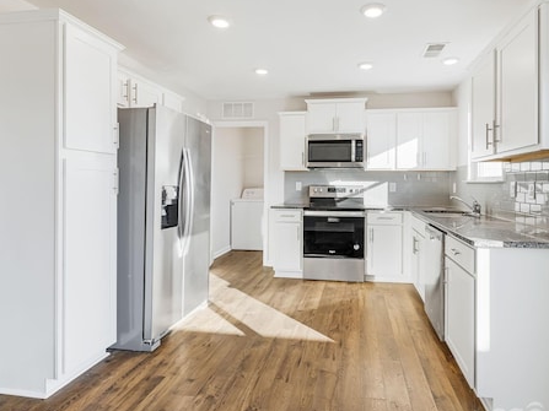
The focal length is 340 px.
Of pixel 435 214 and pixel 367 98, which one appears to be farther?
pixel 367 98

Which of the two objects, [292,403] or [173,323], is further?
[173,323]

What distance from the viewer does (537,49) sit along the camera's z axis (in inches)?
62.9

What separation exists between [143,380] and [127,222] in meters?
1.09

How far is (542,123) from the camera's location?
1589 mm

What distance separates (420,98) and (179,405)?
173 inches

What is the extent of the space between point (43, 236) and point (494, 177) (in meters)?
3.58

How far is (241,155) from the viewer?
6.57 m

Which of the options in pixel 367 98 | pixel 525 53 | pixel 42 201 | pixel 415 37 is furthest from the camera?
pixel 367 98

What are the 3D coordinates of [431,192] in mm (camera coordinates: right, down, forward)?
(2188, -186, 4486)

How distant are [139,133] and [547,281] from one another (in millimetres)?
2776

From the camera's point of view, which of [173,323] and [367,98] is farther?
[367,98]

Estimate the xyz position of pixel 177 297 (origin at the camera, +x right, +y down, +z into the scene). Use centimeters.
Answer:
(-78, 76, 300)

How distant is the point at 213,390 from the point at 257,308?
134 cm

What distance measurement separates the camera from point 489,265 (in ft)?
5.62

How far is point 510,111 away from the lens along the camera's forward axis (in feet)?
6.34

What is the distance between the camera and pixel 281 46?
3078 millimetres

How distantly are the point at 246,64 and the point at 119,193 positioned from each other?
187 cm

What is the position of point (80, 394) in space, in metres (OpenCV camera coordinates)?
(-1.11, 1.10, 2.20)

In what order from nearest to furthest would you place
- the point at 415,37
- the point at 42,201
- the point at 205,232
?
the point at 42,201
the point at 415,37
the point at 205,232

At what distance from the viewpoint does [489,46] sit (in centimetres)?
218

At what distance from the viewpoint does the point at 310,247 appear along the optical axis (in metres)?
4.41

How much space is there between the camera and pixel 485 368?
1728 millimetres
